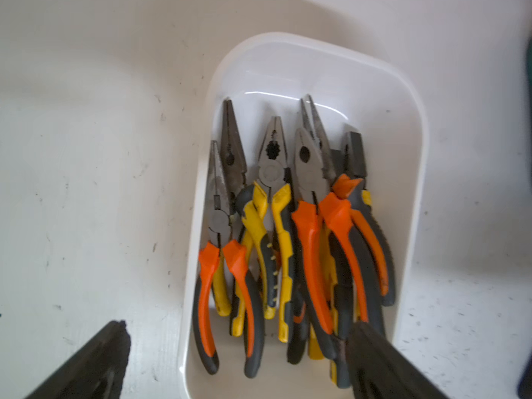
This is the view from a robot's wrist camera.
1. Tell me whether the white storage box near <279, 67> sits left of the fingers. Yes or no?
No
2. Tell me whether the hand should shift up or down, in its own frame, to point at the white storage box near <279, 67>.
Up
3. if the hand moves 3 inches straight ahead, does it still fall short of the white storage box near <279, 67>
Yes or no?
Yes
